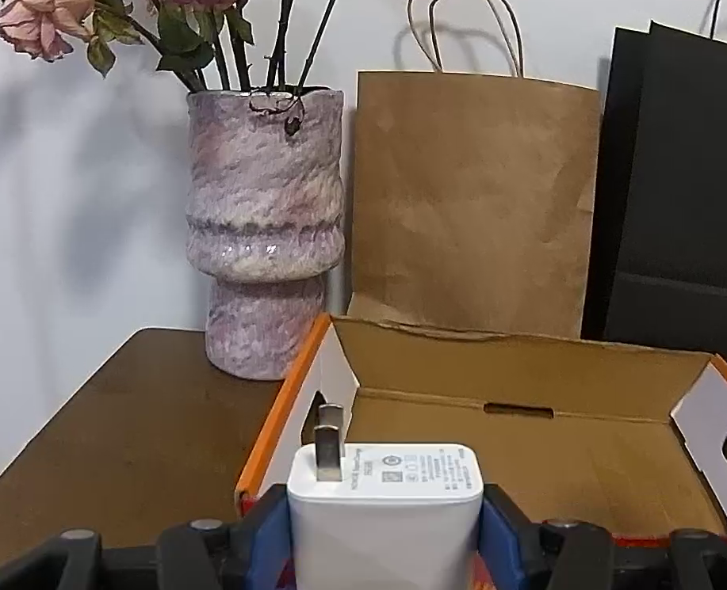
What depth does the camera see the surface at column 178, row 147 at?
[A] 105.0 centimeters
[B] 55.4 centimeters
[B]
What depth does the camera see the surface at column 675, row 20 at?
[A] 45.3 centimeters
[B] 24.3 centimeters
[A]
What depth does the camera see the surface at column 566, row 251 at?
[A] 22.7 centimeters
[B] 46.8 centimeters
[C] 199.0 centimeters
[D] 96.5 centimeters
[B]
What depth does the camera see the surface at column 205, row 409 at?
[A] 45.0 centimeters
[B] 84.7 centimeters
[A]
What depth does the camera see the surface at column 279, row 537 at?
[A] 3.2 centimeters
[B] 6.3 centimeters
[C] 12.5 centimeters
[C]
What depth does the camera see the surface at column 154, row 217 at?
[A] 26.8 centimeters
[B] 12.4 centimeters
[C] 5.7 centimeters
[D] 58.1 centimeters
[D]
